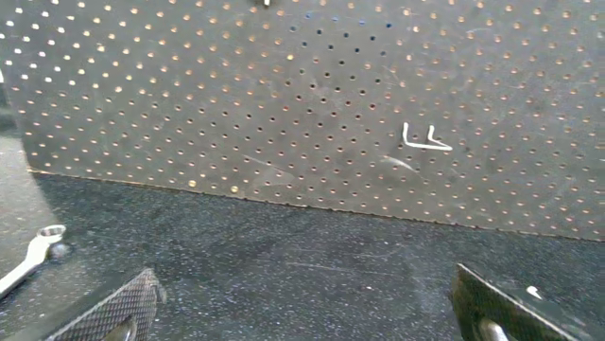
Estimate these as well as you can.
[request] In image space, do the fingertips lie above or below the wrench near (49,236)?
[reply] Below
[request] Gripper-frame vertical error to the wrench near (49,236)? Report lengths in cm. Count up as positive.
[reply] -11.6
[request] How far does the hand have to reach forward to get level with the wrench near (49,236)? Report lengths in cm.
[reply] 15.2
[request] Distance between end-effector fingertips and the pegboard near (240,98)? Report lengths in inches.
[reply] 10.4
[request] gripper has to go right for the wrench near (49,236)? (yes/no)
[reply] No
